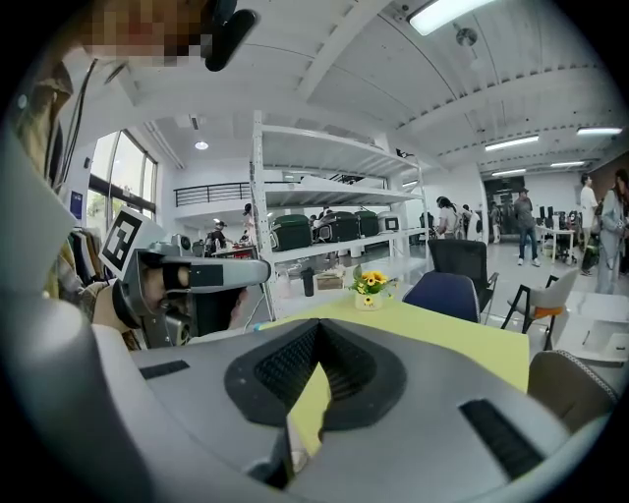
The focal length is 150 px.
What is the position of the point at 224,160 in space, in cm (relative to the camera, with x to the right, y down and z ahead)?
(-433.8, -404.3, 562.6)

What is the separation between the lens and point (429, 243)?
106.6cm

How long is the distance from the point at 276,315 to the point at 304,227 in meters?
0.64

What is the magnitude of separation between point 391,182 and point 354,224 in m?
1.52

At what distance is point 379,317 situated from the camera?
551 millimetres

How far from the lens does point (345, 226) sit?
1172 millimetres

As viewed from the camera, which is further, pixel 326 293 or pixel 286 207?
pixel 286 207

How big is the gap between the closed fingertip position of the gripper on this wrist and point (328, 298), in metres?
0.98

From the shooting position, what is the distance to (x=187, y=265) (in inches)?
4.32

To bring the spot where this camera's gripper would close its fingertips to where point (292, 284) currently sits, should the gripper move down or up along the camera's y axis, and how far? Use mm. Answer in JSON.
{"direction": "down", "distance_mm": 290}

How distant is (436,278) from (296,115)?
7.482 ft

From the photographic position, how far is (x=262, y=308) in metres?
1.72

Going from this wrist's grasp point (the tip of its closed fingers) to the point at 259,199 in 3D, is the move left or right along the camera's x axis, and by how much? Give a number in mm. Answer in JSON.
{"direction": "left", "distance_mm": 331}

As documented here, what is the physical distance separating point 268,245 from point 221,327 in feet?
2.36

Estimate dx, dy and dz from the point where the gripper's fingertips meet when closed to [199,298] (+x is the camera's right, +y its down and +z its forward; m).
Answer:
(-0.131, 0.005, 0.033)

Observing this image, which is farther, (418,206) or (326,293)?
(418,206)

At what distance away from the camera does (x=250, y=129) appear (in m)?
3.93

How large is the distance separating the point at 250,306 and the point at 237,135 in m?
5.57

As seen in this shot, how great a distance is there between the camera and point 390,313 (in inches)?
21.98

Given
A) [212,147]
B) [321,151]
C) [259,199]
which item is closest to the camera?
[259,199]

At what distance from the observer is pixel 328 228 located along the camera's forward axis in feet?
3.84

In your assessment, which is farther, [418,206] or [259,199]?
[418,206]

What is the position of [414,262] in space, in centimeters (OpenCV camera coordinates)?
(124.6, 19.6, 172.7)

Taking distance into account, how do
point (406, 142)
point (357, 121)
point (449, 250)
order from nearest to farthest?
point (449, 250), point (357, 121), point (406, 142)

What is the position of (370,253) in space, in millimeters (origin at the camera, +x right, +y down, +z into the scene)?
(1662, 200, 4608)

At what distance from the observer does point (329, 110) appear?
153.0 centimetres

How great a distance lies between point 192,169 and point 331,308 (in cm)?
822.6
